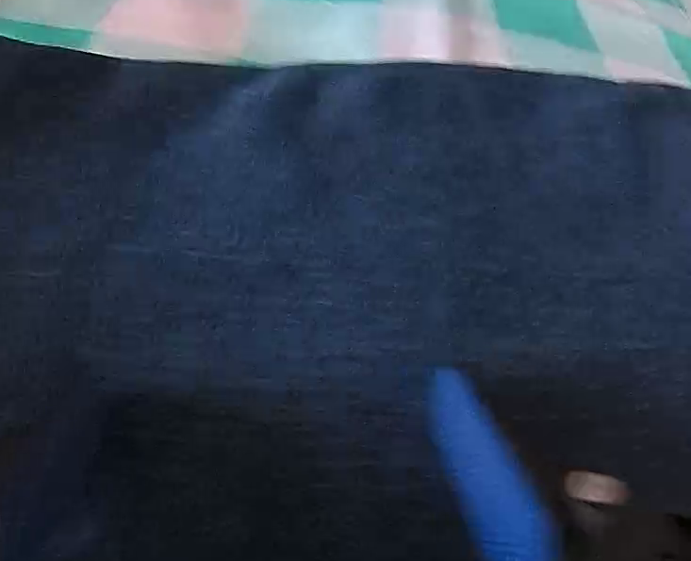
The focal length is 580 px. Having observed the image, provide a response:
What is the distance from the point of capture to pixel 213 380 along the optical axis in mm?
119

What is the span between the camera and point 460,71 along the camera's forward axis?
7.69 inches

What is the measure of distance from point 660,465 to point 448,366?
63 millimetres

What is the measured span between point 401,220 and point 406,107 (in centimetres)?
4.9

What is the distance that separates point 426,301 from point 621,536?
0.077 metres

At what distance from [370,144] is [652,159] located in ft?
0.357

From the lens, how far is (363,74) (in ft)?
0.617

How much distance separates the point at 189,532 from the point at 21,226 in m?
0.086

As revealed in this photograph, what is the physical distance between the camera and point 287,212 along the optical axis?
148 mm

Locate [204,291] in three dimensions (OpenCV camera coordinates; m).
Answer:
(-0.032, 0.003, 0.131)

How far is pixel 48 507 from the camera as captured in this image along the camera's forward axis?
0.297ft

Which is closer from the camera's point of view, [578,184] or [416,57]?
[578,184]

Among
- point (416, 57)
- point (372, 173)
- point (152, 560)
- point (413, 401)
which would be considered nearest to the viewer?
point (152, 560)

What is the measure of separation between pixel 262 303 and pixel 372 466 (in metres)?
0.044

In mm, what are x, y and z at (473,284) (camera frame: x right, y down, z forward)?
(32, 1, 144)

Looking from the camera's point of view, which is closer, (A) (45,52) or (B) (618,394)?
(B) (618,394)

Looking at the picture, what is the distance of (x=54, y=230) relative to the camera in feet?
0.433

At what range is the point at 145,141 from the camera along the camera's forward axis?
0.155 metres

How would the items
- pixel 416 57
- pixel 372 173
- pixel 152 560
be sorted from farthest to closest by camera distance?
pixel 416 57 → pixel 372 173 → pixel 152 560

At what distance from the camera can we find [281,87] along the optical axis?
0.177 m

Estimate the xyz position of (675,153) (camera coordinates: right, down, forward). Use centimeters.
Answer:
(12.8, -4.5, 19.4)

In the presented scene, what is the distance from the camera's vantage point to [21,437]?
0.094m

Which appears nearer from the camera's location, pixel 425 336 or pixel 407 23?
pixel 425 336
